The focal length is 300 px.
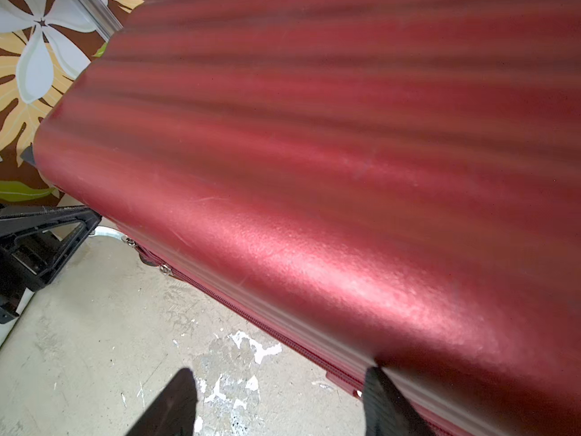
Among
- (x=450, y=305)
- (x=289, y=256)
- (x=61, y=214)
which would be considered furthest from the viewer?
(x=61, y=214)

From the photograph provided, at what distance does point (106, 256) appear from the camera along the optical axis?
1.631ft

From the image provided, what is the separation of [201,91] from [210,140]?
3.3 cm

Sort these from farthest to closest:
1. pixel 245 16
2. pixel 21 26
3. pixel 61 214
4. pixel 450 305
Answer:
pixel 21 26 > pixel 61 214 > pixel 245 16 > pixel 450 305

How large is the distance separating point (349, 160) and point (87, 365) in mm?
487

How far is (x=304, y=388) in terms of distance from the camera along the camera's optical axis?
1.017 feet

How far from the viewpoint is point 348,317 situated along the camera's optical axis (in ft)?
0.300

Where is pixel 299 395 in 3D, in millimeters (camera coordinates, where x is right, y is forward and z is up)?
(8, 309, -168)

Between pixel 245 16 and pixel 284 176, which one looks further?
pixel 245 16

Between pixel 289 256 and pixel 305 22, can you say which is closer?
pixel 289 256

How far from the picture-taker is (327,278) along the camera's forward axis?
0.303 ft

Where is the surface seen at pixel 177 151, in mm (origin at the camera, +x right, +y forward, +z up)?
(-51, 134, 28)

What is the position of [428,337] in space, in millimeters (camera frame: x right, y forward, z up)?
(36, 80, -29)

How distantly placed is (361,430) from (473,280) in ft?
0.859

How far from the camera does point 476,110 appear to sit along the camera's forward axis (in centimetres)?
8.8

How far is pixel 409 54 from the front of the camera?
0.104 m

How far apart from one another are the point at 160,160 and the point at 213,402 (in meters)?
0.294

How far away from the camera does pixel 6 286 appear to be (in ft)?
0.817

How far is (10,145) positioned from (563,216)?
0.813 meters

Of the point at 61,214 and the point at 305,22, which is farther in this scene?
the point at 61,214

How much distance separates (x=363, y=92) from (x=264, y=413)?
0.312 metres

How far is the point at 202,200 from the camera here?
0.118 meters

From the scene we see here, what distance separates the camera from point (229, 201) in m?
0.112
